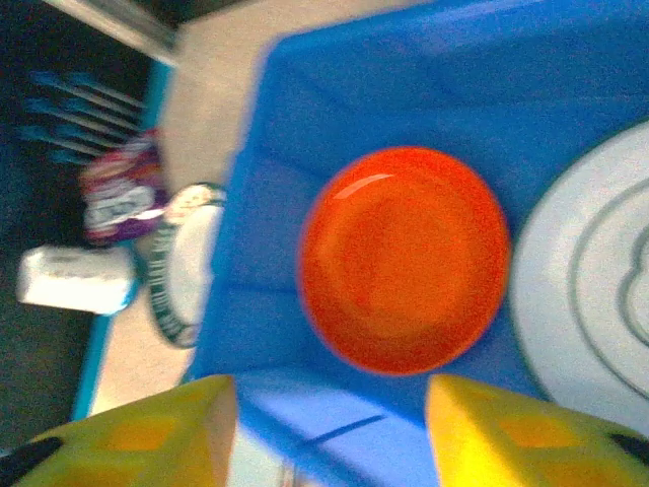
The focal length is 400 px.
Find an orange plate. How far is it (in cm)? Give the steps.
Position in the image: (406, 259)
Edge pixels: (404, 147), (404, 374)
Apparent size = 374 - 147 = 227 px
True size: about 14.8 cm
Depth = focal length * true size / apparent size = 400 * 14.8 / 227 = 26.1 cm
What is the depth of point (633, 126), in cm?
19.2
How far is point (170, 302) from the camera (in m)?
0.459
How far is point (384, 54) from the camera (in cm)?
22.7
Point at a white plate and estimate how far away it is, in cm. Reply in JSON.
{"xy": [598, 294], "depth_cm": 19.5}
